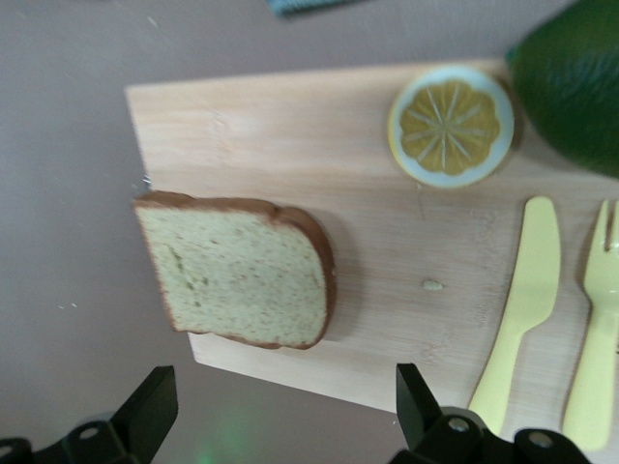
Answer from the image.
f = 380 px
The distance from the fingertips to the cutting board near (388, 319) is 102 mm.
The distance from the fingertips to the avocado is 148 mm.
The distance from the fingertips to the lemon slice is 139 mm.
